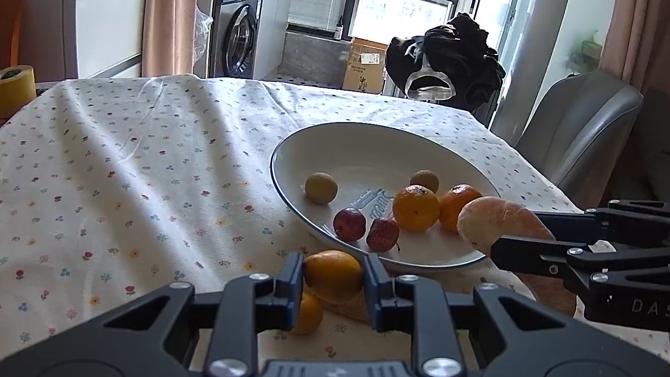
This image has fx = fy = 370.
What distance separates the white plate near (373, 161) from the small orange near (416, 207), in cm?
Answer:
9.6 cm
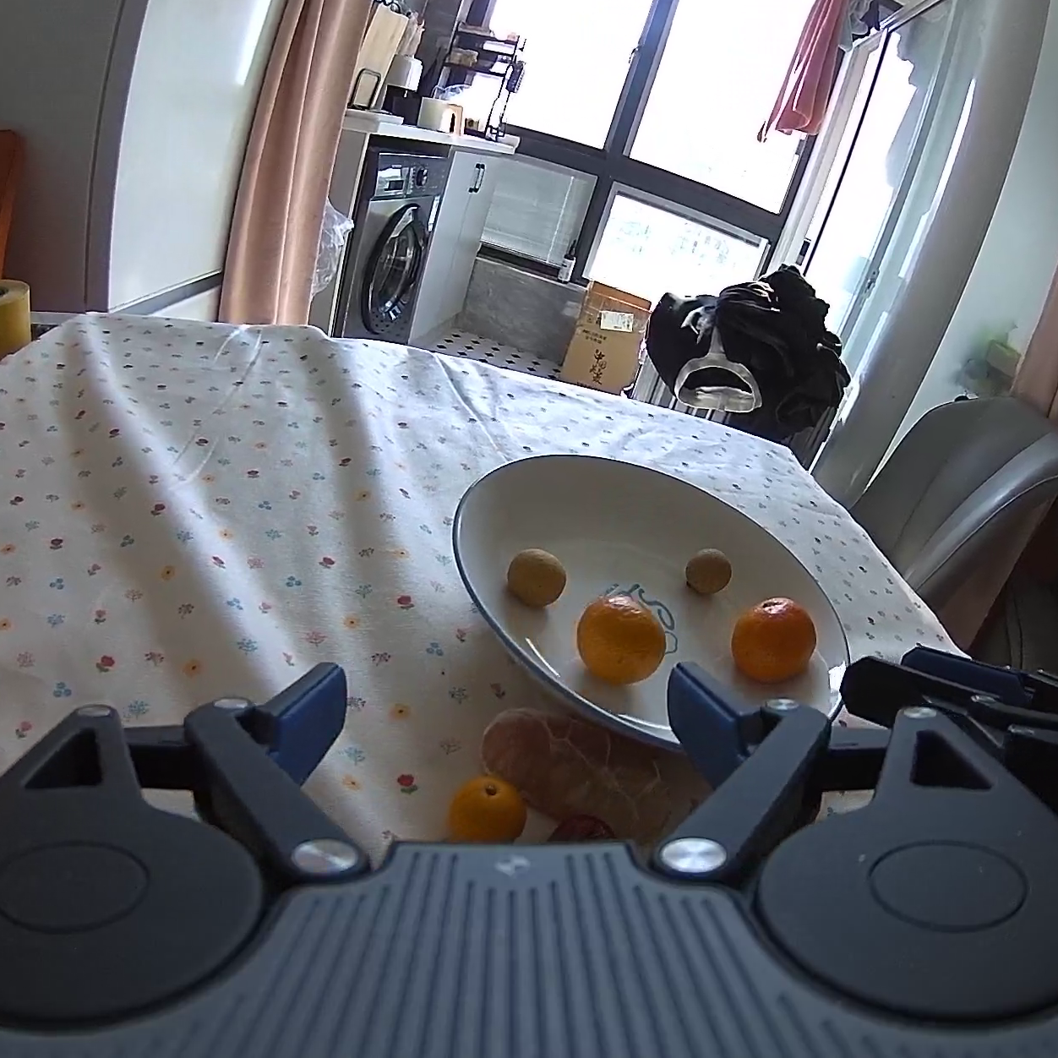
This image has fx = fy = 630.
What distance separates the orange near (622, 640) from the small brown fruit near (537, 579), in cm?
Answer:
5.3 cm
